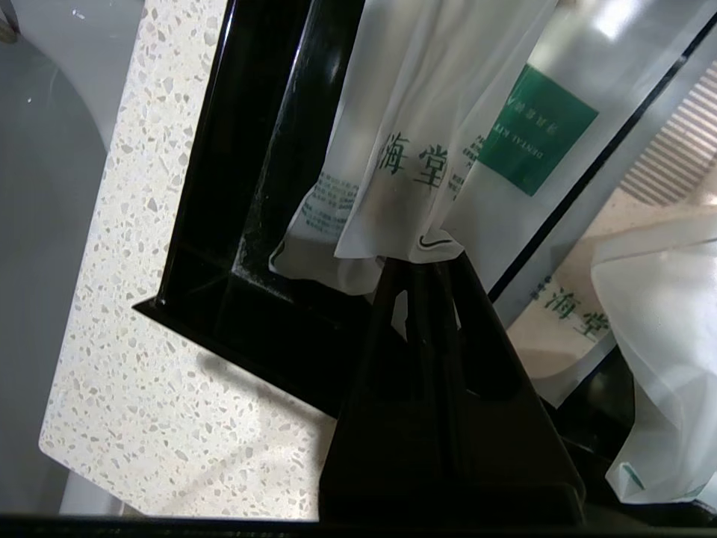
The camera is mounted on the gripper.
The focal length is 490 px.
3D dist the green-banded packet @ <538, 137> to pixel <506, 251>: 34 millimeters
distance from camera to the comb packet @ <691, 141>: 128 millimeters
sensor-to-pixel <506, 251> distance: 146 millimeters
